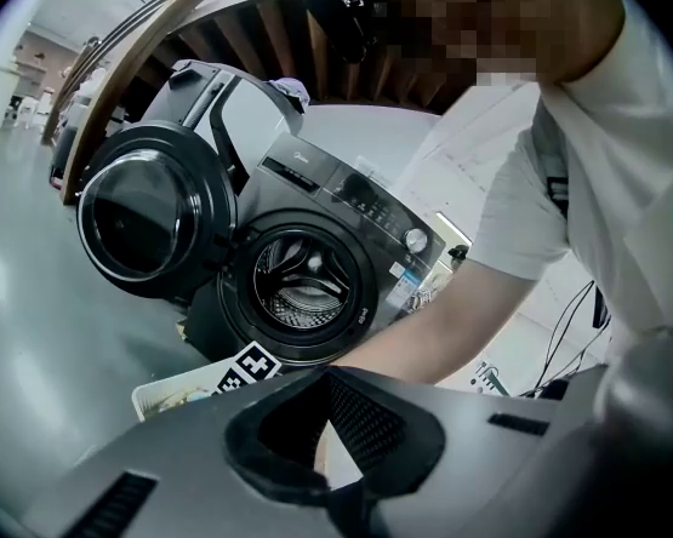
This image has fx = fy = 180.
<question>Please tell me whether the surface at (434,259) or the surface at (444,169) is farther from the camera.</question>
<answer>The surface at (444,169), by depth.</answer>
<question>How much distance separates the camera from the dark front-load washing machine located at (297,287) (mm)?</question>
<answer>Its depth is about 998 mm.</answer>
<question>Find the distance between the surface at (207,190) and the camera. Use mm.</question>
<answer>365 mm or so.</answer>
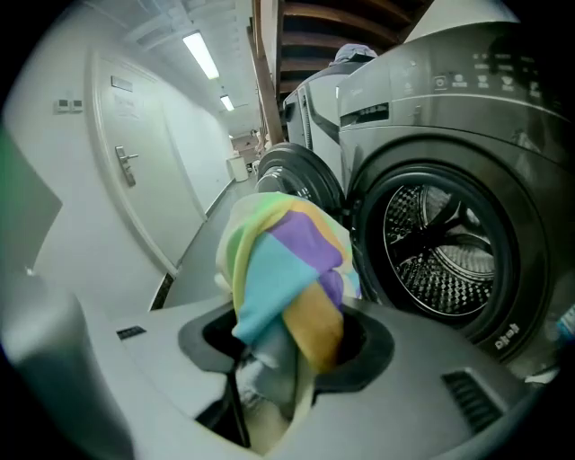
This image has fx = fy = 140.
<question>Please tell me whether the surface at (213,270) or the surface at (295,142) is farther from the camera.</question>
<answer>The surface at (213,270), by depth.</answer>
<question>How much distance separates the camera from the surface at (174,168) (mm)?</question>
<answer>Its depth is about 1249 mm.</answer>
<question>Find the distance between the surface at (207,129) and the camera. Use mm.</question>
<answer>2397 mm or so.</answer>
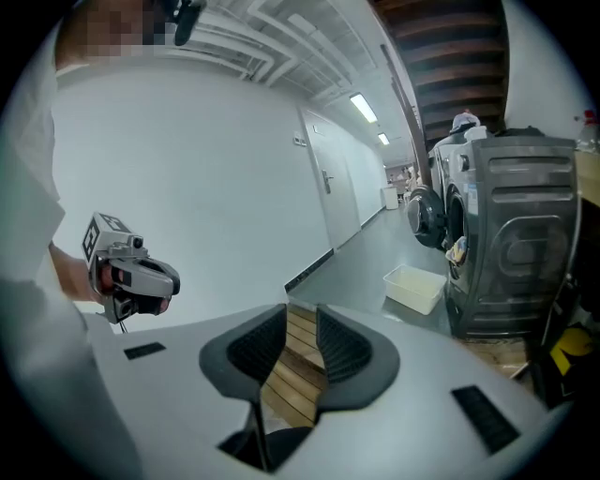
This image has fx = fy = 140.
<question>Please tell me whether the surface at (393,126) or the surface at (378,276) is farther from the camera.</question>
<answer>The surface at (393,126), by depth.</answer>
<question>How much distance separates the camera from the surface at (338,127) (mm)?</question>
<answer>Its depth is about 2351 mm.</answer>
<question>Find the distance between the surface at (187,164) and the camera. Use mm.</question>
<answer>727 mm or so.</answer>
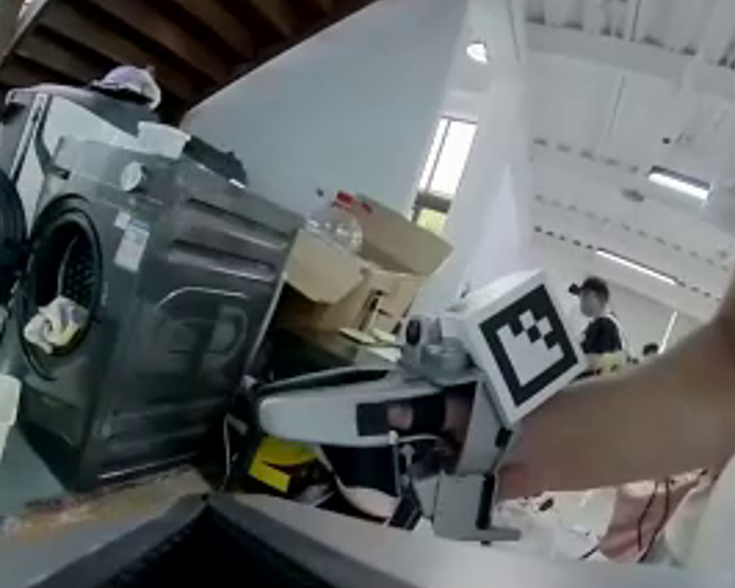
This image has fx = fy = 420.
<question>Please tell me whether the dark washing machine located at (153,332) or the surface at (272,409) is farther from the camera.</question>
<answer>The dark washing machine located at (153,332), by depth.</answer>
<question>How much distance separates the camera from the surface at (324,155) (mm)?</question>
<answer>Its depth is about 2271 mm.</answer>
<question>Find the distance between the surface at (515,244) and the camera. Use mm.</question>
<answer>4869 mm or so.</answer>
